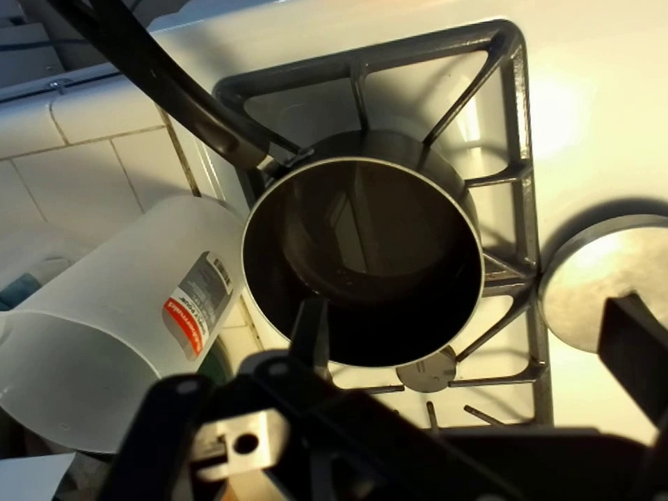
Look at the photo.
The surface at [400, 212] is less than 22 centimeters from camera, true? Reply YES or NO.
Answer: NO
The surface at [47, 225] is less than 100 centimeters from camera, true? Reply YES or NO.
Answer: YES
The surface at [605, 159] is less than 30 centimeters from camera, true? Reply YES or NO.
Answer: NO
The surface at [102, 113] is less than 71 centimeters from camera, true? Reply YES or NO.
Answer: YES
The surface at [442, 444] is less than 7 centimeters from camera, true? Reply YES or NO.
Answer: NO
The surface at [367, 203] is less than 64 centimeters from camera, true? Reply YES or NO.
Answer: YES
